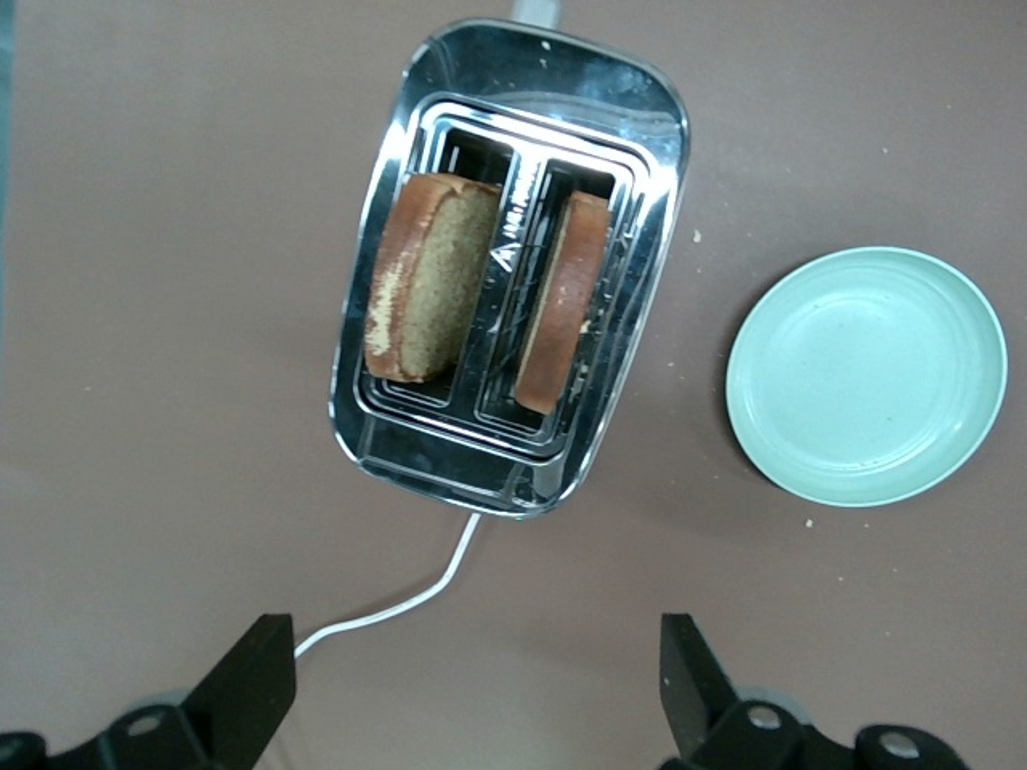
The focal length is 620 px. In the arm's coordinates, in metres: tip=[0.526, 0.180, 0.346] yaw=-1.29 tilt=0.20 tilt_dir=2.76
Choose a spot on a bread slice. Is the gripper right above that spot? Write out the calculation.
Bread slice: pixel (572, 271)
Where the gripper would land: (540, 428)
Gap right in the image: about 0.018 m
Gap up in the image: about 0.084 m
Image right, in the arm's axes = (cos(yaw), sin(yaw)) = (cos(-1.29), sin(-1.29)) = (0.277, -0.961)
Image up, in the arm's axes = (-sin(yaw), cos(yaw)) = (0.961, 0.277)
Move = gap right * image right + gap up * image up = 0.018 * (0.277, -0.961) + 0.084 * (0.961, 0.277) = (0.086, 0.006) m
Target = tip + move = (0.526, 0.180) + (0.086, 0.006) = (0.612, 0.186) m
Length of the move = sqrt(0.086^2 + 0.006^2) = 0.086 m
Lined up (within 0.02 m)? 0.086 >= 0.02, so no
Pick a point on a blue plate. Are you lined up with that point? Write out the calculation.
Blue plate: pixel (868, 368)
Where the gripper would land: (540, 428)
Gap right in the image: about 0.237 m
Gap up in the image: about -0.003 m
Image right, in the arm's axes = (cos(yaw), sin(yaw)) = (cos(-1.29), sin(-1.29)) = (0.277, -0.961)
Image up, in the arm's axes = (-sin(yaw), cos(yaw)) = (0.961, 0.277)
Move = gap right * image right + gap up * image up = 0.237 * (0.277, -0.961) + (-0.003) * (0.961, 0.277) = (0.063, -0.229) m
Target = tip + move = (0.526, 0.180) + (0.063, -0.229) = (0.589, -0.049) m
Length of the move = sqrt(0.063^2 + (-0.229)^2) = 0.238 m
Lined up (within 0.02 m)? 0.238 >= 0.02, so no
